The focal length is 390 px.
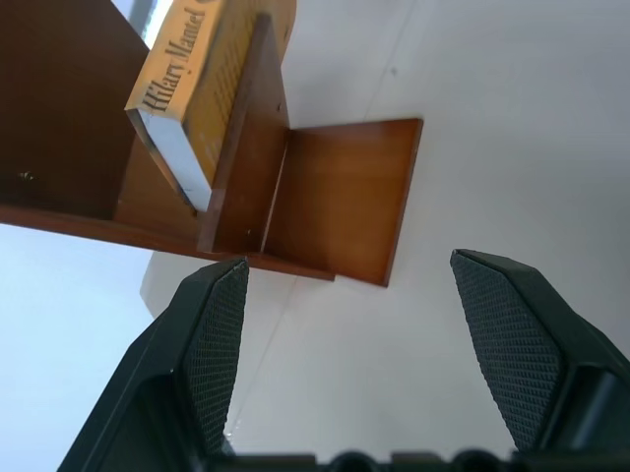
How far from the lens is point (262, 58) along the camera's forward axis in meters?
0.26

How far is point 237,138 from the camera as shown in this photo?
244 millimetres

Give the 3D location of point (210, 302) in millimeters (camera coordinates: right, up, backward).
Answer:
(-20, -13, -75)

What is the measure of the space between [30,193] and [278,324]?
10.92 inches

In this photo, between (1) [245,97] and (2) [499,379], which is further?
(1) [245,97]

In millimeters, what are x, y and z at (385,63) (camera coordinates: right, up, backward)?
(75, 186, -411)

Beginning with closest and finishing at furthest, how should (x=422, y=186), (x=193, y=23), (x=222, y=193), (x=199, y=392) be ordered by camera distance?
(x=199, y=392), (x=193, y=23), (x=222, y=193), (x=422, y=186)

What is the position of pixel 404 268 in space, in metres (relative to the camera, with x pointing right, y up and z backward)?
(0.080, -0.029, -0.349)

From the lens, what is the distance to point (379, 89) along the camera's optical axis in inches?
16.17

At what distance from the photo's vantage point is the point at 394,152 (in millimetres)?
371

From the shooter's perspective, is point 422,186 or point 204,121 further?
point 422,186

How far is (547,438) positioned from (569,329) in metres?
0.02

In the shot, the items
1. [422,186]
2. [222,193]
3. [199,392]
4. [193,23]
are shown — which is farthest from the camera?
[422,186]

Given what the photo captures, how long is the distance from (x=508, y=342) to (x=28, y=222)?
242 millimetres

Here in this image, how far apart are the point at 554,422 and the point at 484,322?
0.087 feet

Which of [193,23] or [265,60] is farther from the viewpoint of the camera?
[265,60]

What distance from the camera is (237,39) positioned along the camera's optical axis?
22.1 centimetres

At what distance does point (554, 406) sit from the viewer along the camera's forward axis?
6.3 centimetres

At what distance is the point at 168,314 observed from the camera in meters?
0.07

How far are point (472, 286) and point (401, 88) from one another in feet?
1.12

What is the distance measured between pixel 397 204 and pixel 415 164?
4.1 cm

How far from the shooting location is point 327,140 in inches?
17.16

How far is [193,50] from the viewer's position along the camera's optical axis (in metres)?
0.18
